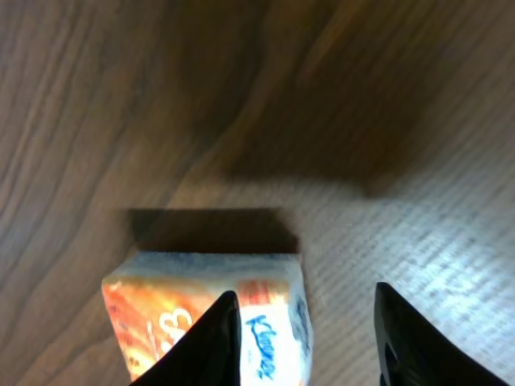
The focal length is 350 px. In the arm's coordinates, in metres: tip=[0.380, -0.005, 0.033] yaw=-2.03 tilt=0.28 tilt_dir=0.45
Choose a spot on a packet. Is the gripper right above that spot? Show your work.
Packet: pixel (163, 288)
Spot straight below the gripper: (322, 252)
Error right in the picture ≈ -0.051 m
Error up in the picture ≈ -0.006 m
Picture right, in the arm's axes = (cos(yaw), sin(yaw)) = (cos(-2.03), sin(-2.03)) = (-0.443, -0.896)
Picture up, in the arm's axes = (-sin(yaw), cos(yaw)) = (0.896, -0.443)
Move = error right × picture right + error up × picture up = -0.051 × (-0.443, -0.896) + (-0.006) × (0.896, -0.443) = (0.017, 0.048) m
Target = tip + move = (0.380, -0.005) + (0.017, 0.048) = (0.397, 0.043) m
Length of the move = √(0.017² + 0.048²) = 0.051 m
Lined up (within 0.02 m)? 0.051 ≥ 0.02, so no
